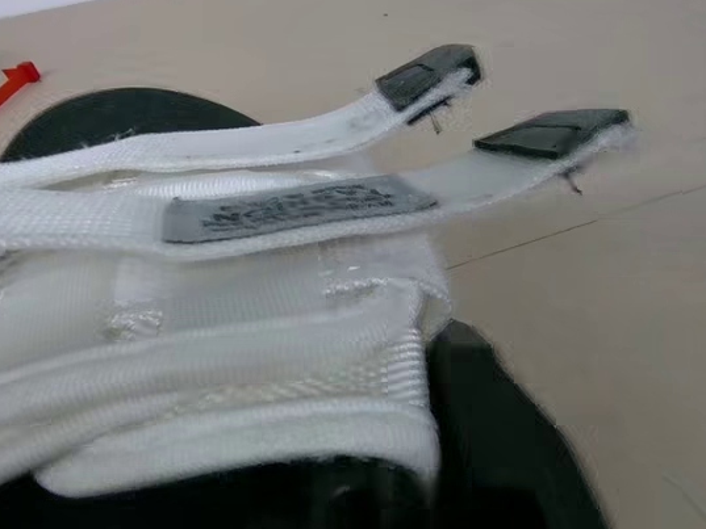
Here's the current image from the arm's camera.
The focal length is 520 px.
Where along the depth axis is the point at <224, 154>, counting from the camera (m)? 0.096 m.
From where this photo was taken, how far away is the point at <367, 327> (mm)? 63 mm.
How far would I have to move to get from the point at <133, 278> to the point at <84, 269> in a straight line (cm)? 0.8 cm.
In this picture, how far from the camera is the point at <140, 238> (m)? 0.073 m.
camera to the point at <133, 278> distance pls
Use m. 0.071 m.
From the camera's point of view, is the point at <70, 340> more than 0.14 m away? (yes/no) No.
